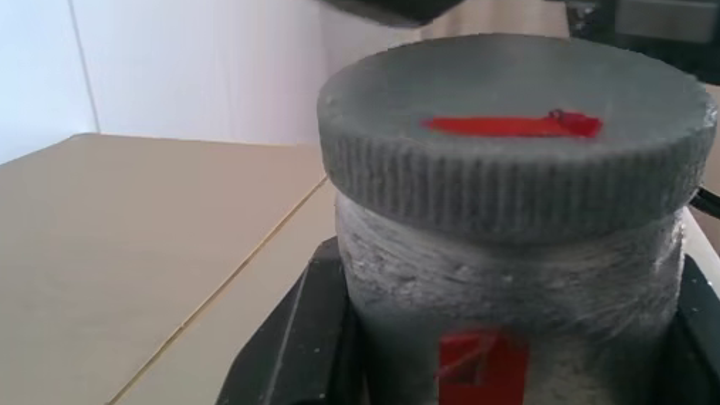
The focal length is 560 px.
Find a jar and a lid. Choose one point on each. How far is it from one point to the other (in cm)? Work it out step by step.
Jar: pixel (511, 350), depth ≈ 6.0 cm
Lid: pixel (517, 137), depth ≈ 5.5 cm
Offset in the image plane ≈ 2.2 cm
Depth offset = 6.0 − 5.5 = 0.5 cm
Total distance = √(offset in the image plane² + depth offset²) = √(2.2² + 0.5²) = 2.3 cm
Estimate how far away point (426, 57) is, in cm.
7.6
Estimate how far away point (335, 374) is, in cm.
6.1
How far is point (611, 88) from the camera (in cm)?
6.6
